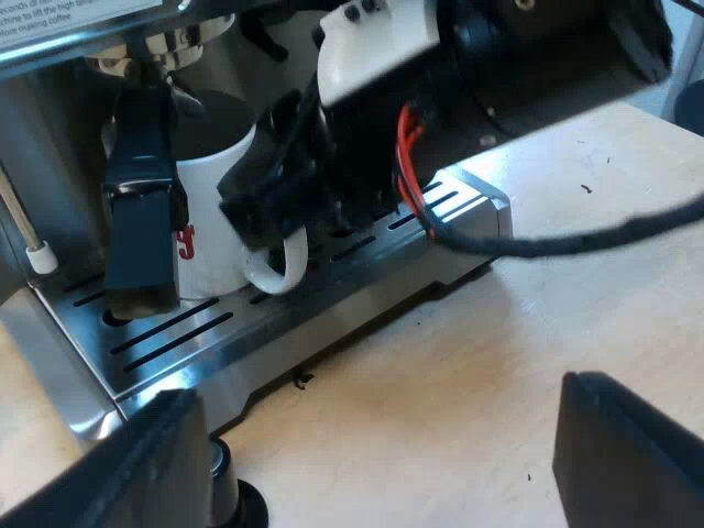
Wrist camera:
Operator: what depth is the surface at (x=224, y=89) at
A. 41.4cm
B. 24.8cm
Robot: A
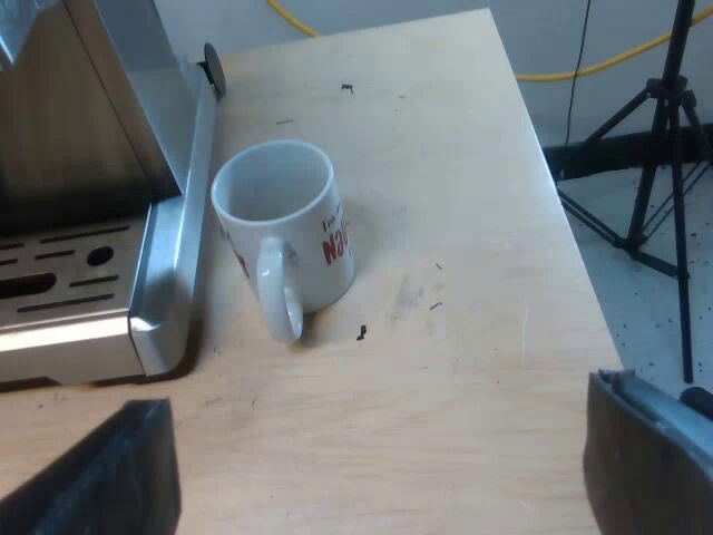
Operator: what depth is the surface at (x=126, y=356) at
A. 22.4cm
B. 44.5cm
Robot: B
